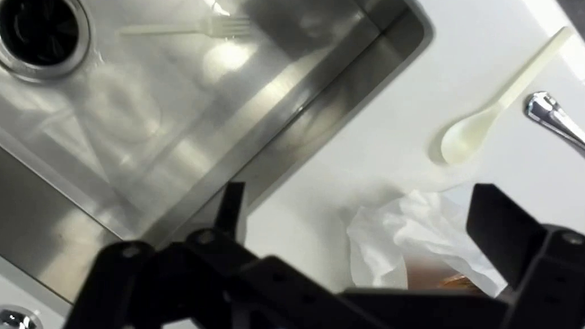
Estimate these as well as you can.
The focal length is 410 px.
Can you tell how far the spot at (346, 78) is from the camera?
~48.5 centimetres
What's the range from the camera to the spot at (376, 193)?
~37.5 centimetres
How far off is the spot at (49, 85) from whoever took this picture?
~48.4 centimetres
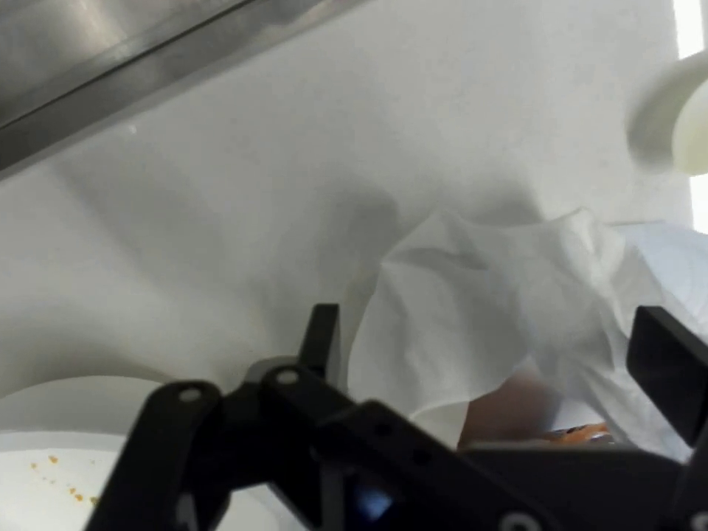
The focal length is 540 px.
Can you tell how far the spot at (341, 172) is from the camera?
~17.8 centimetres
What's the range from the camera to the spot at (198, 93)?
~16.0 centimetres
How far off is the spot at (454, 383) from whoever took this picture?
~19.5 centimetres
